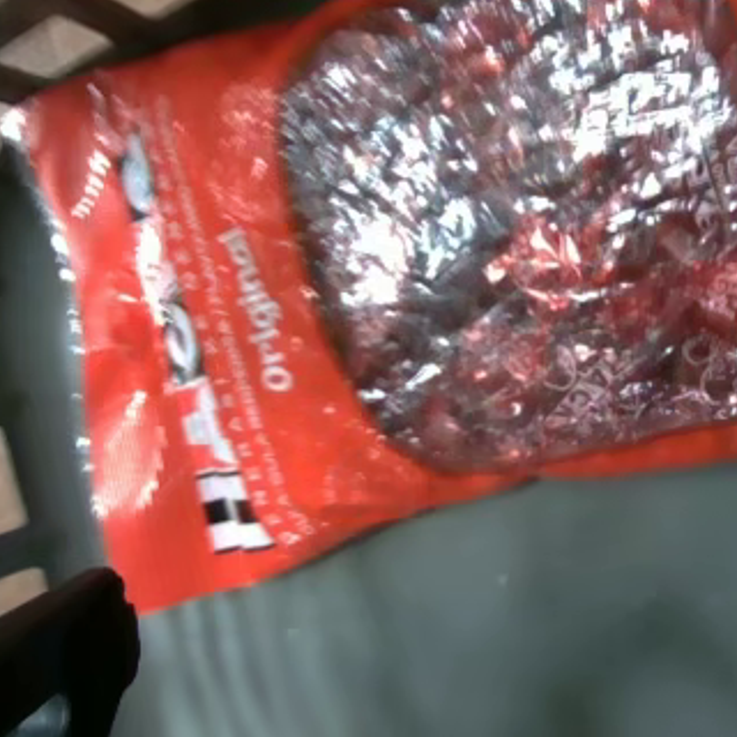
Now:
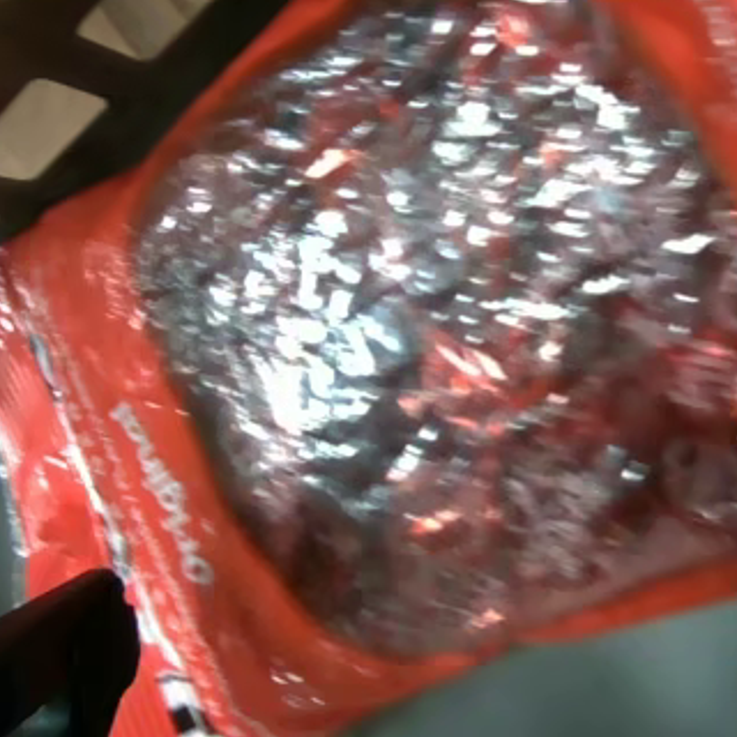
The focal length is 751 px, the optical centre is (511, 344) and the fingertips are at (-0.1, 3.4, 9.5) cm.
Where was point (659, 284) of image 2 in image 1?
[714, 214]
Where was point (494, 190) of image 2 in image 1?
[606, 114]
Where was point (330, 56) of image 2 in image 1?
out of view
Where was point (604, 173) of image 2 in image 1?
[696, 120]
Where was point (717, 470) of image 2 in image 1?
[722, 363]
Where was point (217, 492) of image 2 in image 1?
[314, 316]
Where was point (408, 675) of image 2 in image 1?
[442, 489]
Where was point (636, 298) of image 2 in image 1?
[697, 221]
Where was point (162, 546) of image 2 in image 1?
[243, 356]
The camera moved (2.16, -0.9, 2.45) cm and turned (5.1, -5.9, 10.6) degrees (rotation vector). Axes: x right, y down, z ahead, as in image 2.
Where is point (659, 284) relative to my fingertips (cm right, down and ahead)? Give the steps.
In image 1: (714, 214)
Lens distortion: small
With the camera's turn undone = (714, 214) rotated by (-5.1, 5.9, -10.6) degrees = (774, 236)
Shift in x = 774 - 659 = 115 px
Pixels from centre = 774 - 511 = 263 px
Depth = (focal length × move right - pixels from centre × move ahead) / shift = (751 × 2.16 - 263 × 2.45) / 115 = (1622.16 - 644.35) / 115 = 977.81 / 115 = 8.5 cm
Right of the camera = (x - centre x) × depth / focal length = (659 - 511) × 8.5 / 751 = 1.7 cm
Down from the camera = (y - centre y) × depth / focal length = (284 - 344) × 8.5 / 751 = -0.7 cm
From the fingertips = (right, down, depth) - fingertips = (1.7, -0.7, 8.5) - (-0.1, 3.4, 9.5) = (1.8, -4.1, -1.0) cm
Would closing now pinch that exact spot? no
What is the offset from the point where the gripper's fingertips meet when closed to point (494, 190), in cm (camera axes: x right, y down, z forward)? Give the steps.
In image 1: (606, 114)
Lens distortion: small
With the camera's turn undone = (606, 114) rotated by (-5.1, 5.9, -10.6) degrees = (644, 162)
Shift in x = 644 - 494 = 150 px
Pixels from centre = 644 - 511 = 133 px
Depth = (focal length × move right - pixels from centre × move ahead) / shift = (751 × 2.16 - 133 × 2.45) / 150 = (1622.16 - 325.85) / 150 = 1296.31 / 150 = 8.6 cm
Right of the camera = (x - centre x) × depth / focal length = (494 - 511) × 8.6 / 751 = -0.2 cm
Down from the camera = (y - centre y) × depth / focal length = (190 - 344) × 8.6 / 751 = -1.8 cm
From the fingertips = (right, down, depth) - fingertips = (-0.2, -1.8, 8.6) - (-0.1, 3.4, 9.5) = (-0.1, -5.2, -0.9) cm
Would closing now pinch that exact spot? no
